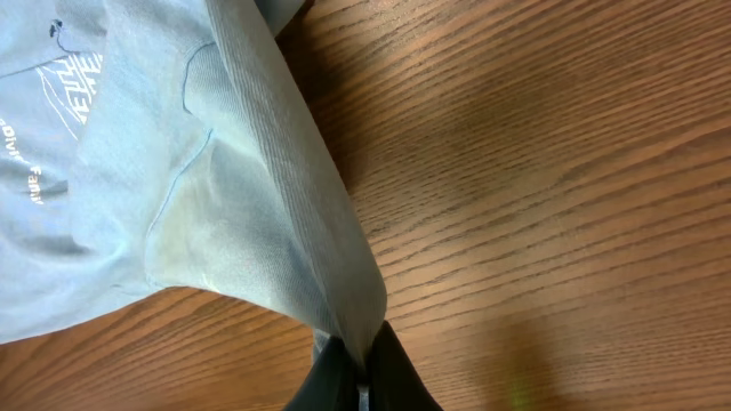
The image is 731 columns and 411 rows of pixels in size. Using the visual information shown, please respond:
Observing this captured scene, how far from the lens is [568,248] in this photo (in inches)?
7.74

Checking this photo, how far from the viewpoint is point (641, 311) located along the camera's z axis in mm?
204

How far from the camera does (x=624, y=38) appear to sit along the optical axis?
15.3 centimetres

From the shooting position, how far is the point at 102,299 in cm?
28.3

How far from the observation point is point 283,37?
0.178 m

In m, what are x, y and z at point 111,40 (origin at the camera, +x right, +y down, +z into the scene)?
(-0.130, -0.085, 0.191)

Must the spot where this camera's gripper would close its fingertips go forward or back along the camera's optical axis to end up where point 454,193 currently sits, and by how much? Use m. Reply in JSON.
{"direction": "forward", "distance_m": 0.101}

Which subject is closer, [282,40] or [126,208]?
[282,40]

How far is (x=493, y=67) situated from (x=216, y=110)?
0.445ft

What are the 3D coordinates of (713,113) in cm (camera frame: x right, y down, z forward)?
(15.1, -3.9, 15.8)

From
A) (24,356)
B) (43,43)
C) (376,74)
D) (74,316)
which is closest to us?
(376,74)

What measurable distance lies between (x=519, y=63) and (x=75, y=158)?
260 mm

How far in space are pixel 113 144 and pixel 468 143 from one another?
0.204 metres

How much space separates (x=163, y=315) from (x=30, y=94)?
16.9cm

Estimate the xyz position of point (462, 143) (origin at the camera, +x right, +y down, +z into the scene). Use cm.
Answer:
(4.9, -3.0, 18.3)

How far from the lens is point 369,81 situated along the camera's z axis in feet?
0.588

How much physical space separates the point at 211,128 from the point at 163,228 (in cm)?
8.2

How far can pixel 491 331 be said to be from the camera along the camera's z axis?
229mm

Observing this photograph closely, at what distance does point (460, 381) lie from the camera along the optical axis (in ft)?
0.826

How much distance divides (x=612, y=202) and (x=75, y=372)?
0.442 m

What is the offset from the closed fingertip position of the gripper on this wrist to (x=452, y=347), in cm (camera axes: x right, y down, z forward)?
(5.9, 5.9, 14.5)

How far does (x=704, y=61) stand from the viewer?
151 millimetres

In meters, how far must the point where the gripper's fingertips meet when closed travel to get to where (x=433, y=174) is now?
0.116

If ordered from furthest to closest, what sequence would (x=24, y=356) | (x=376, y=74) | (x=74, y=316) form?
1. (x=24, y=356)
2. (x=74, y=316)
3. (x=376, y=74)

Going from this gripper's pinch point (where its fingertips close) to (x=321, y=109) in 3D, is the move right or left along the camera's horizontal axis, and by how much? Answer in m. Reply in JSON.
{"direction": "left", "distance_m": 0.021}

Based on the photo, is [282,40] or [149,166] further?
[149,166]

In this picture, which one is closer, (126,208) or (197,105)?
(197,105)
